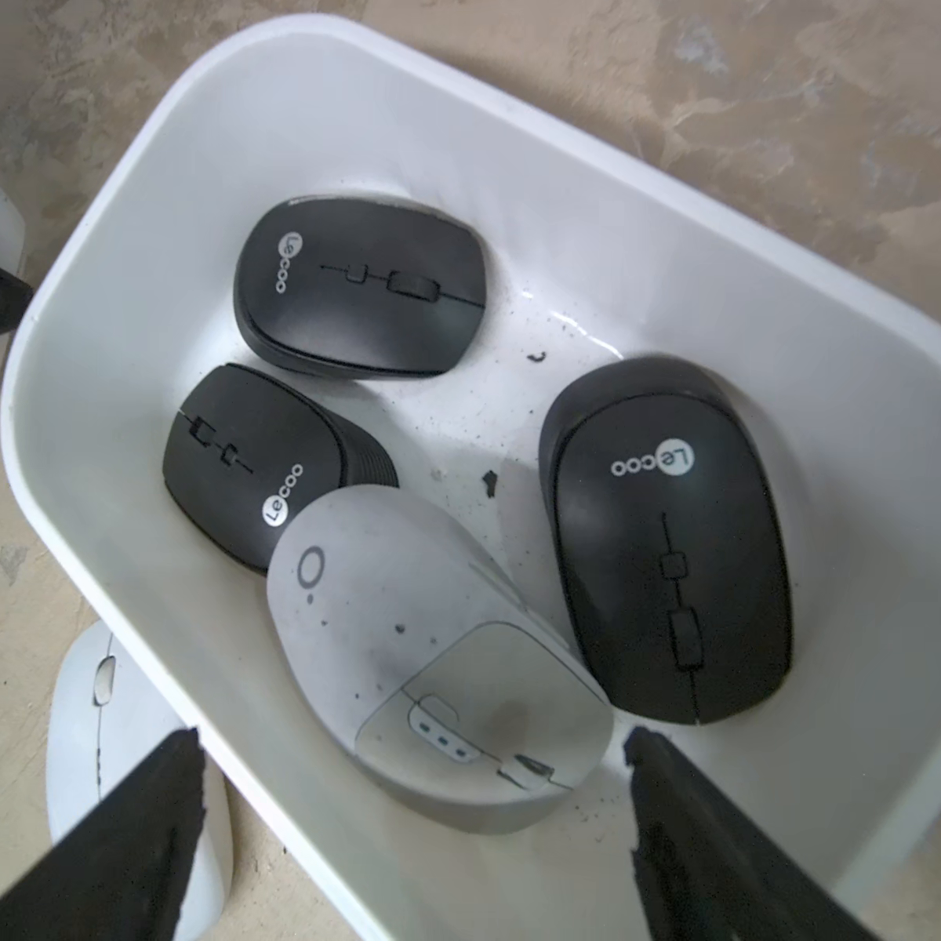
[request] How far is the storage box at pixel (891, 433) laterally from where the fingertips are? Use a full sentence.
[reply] Compared with the fingertips, the storage box sits off to the side by 10.8 centimeters to the right.
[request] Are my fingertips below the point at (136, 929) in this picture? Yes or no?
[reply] No.
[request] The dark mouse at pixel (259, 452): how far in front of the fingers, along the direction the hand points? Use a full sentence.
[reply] Looking down the gripper's axis, the fingertips are behind the dark mouse at pixel (259, 452) by 9.9 centimeters.
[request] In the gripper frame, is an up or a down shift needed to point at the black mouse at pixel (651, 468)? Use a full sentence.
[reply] To aim directly at the black mouse at pixel (651, 468), the end effector must shift, in its own frame, up.
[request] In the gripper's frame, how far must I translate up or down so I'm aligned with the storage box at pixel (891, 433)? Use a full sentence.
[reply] The up/down offset of the storage box at pixel (891, 433) from the tool axis, in the gripper frame, is 4.0 centimeters up.
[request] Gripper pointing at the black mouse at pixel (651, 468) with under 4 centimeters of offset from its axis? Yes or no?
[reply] no
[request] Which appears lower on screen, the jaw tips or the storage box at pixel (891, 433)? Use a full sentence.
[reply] The jaw tips are lower in the picture.
